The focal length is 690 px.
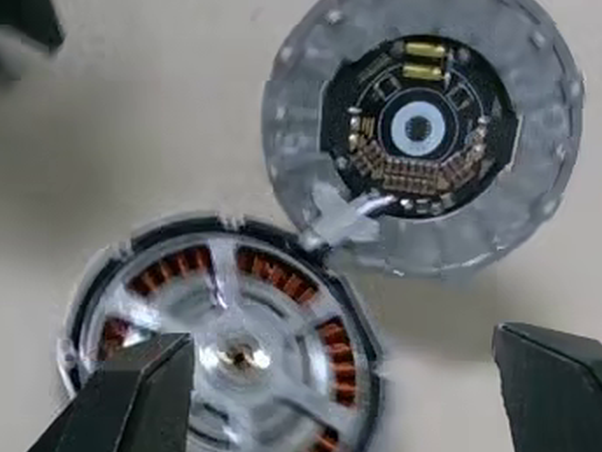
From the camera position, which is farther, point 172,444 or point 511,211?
point 511,211

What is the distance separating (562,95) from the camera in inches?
7.57

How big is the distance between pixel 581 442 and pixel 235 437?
0.403 ft

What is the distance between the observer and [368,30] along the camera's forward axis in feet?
0.63

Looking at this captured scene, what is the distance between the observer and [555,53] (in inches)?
7.48

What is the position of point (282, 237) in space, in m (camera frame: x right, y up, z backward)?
(-0.006, -0.004, -0.205)

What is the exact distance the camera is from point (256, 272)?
0.20 meters

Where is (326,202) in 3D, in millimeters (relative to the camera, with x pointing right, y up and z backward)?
(7, 6, -202)

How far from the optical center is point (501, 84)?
19.3cm

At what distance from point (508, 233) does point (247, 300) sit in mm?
76

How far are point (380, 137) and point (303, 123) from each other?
0.02 m

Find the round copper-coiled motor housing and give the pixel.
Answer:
(226, 375)

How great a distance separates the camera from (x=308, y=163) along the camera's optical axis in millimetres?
201

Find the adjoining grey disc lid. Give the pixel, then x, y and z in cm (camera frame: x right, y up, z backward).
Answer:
(420,120), at (3.3, 2.9, -19.6)

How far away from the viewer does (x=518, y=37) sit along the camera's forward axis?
18.9 centimetres

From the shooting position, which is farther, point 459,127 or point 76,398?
point 459,127

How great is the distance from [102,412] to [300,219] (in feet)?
0.44

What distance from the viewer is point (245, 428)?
0.19 metres
